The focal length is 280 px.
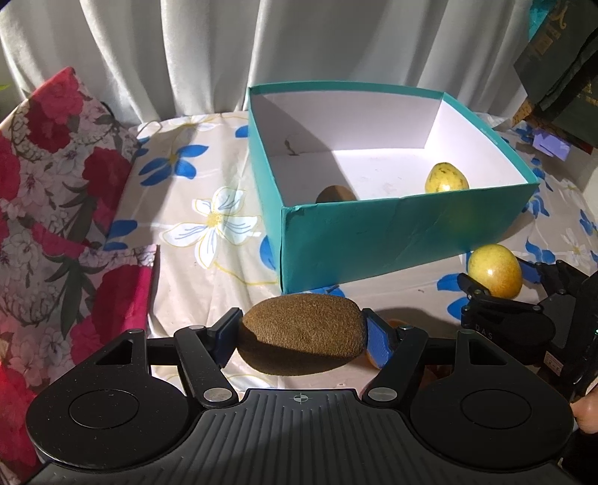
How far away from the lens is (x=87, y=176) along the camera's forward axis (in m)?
0.258

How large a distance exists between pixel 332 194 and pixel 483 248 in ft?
0.547

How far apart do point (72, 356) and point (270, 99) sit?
353 millimetres

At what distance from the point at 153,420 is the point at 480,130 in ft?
1.340

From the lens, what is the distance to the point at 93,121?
27.5 centimetres

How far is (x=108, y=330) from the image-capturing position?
8.26 inches

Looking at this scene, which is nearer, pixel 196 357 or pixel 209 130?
pixel 196 357

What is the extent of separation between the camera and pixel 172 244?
0.895 ft

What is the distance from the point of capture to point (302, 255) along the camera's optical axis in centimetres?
20.3

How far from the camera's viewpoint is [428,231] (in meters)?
0.218

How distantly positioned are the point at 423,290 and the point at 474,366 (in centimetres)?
20.4

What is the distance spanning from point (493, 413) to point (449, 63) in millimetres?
611

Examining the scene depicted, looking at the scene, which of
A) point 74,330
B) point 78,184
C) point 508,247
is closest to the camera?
point 74,330

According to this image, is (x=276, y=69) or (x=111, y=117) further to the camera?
(x=276, y=69)

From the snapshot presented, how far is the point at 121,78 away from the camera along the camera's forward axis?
0.320 m

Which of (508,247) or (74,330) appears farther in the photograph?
(508,247)

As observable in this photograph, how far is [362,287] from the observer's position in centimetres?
25.6

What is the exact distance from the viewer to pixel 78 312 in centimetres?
21.5

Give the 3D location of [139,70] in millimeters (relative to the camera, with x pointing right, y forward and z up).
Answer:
(-266, 342, 294)

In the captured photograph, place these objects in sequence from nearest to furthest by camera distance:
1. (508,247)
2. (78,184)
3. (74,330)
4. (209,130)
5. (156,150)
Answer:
(74,330)
(78,184)
(508,247)
(156,150)
(209,130)

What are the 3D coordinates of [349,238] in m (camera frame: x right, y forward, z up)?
(0.036, 0.198, 0.006)

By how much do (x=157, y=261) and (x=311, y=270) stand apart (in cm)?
15.8

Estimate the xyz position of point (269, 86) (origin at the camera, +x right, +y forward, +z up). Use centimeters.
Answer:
(-3.4, 28.1, 18.3)
